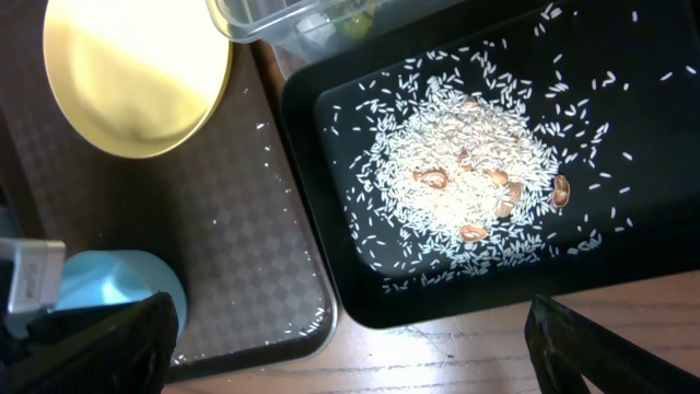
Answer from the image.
Question: Relative to my gripper, is the brown tray @ x=198, y=206 on the left or the right?
A. right
B. left
Answer: B.

Question: Relative to my gripper, is the black tray @ x=645, y=48 on the left or the right?
A. right
B. left
Answer: A.

Question: Give the depth of the brown tray @ x=198, y=206 relative to the camera.
A. 4.9 in
B. 7.8 in
C. 19.6 in
D. 12.3 in
Answer: D.

